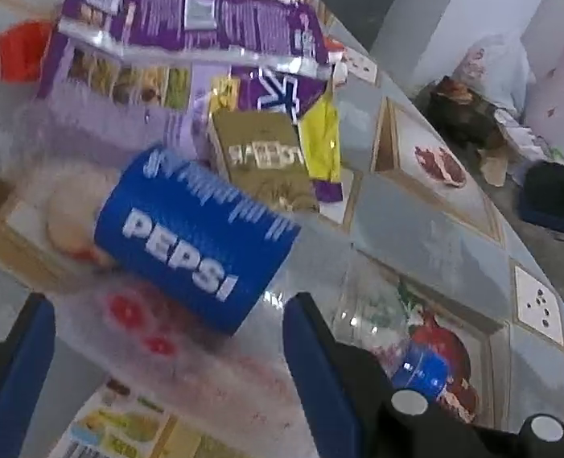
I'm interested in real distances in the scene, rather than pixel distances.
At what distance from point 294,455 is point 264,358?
54 mm

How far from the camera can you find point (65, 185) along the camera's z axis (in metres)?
0.263

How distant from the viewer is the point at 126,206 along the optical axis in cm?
20.0

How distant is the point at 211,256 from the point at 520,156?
1.456m

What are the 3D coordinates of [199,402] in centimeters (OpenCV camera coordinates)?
(-2.9, 6.8, 18.4)

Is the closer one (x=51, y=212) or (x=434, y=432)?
(x=434, y=432)

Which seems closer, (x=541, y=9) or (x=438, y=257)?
(x=438, y=257)

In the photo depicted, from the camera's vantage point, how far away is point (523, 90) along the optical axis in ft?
5.104

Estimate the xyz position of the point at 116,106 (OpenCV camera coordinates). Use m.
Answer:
(-0.106, -0.079, 0.301)

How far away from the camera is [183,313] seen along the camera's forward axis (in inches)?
9.04

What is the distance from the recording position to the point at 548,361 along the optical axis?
0.325 m

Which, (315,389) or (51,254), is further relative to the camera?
(51,254)

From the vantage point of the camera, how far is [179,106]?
0.313m

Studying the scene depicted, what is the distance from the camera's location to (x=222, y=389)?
0.645 feet

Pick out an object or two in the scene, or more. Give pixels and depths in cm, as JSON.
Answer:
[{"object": "small red wrapper", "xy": [22, 46], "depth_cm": 28.1}, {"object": "blue cap", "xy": [417, 369], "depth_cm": 21.8}, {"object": "big purple snack bag", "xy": [162, 55], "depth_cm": 32.7}, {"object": "gold packet", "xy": [262, 159], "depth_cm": 28.7}, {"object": "blue Pepsi cup", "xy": [195, 245], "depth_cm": 20.0}]

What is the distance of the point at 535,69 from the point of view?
1.580m

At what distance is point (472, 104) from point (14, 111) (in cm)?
138.5

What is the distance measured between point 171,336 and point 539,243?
1364 mm
